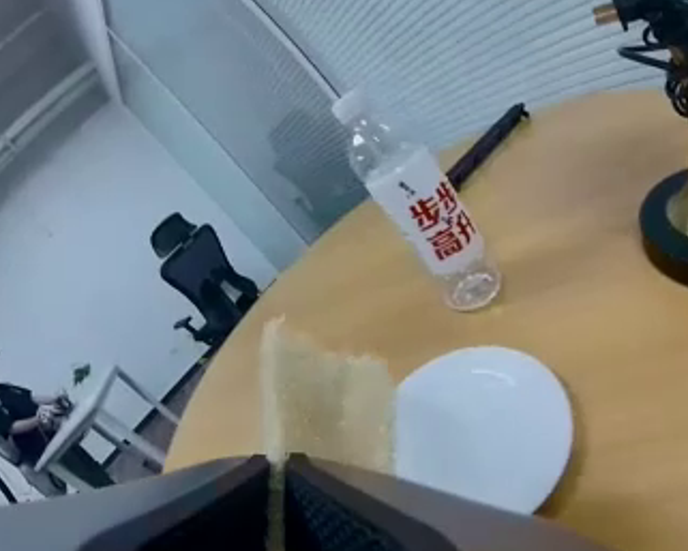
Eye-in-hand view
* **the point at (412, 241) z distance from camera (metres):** 0.3
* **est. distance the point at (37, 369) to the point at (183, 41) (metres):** 3.0
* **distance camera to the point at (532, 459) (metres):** 0.2
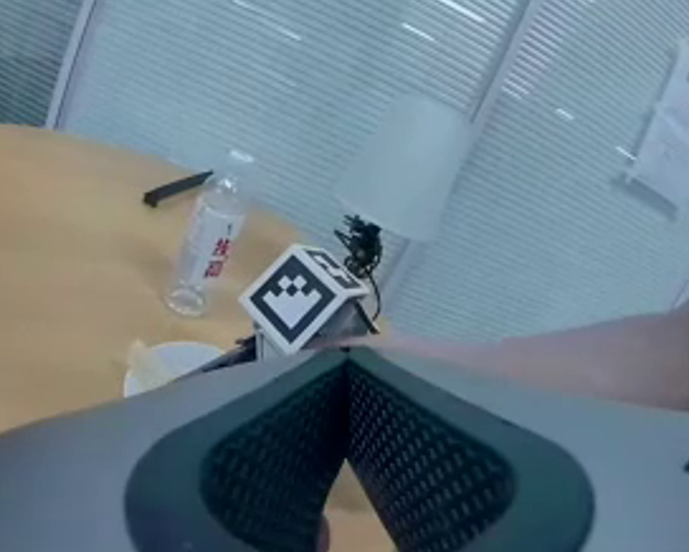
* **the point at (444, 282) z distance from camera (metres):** 1.1
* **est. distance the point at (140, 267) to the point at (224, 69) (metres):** 0.6
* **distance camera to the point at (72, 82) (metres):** 0.8
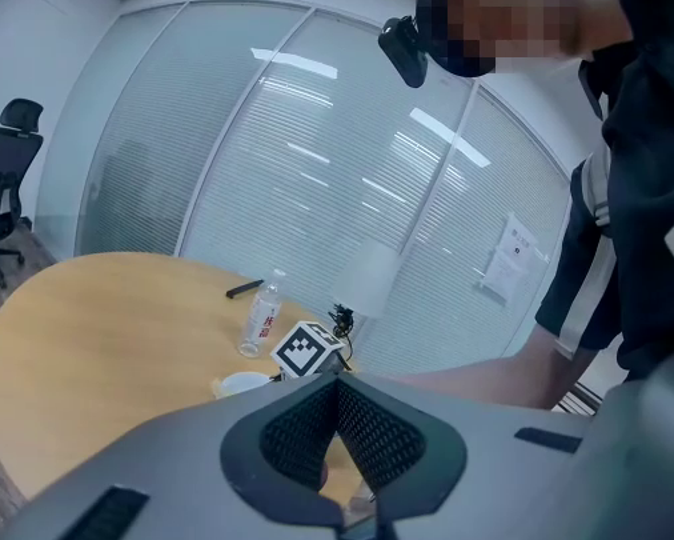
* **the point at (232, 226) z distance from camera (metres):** 0.9
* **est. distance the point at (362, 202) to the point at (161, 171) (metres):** 1.1
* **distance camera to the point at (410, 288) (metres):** 1.0
